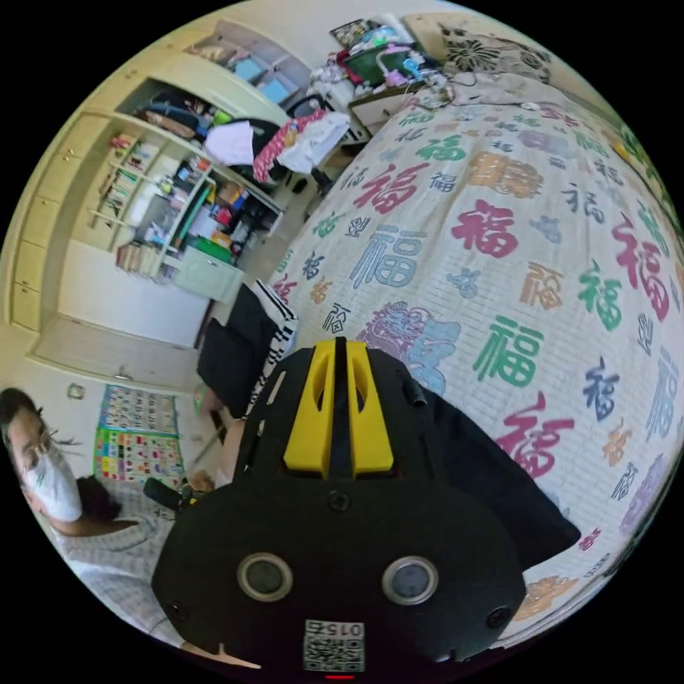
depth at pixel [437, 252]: 0.338 meters
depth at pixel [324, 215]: 0.596 meters
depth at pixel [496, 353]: 0.252 meters
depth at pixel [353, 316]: 0.424 meters
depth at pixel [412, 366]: 0.327 meters
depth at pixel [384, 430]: 0.068 meters
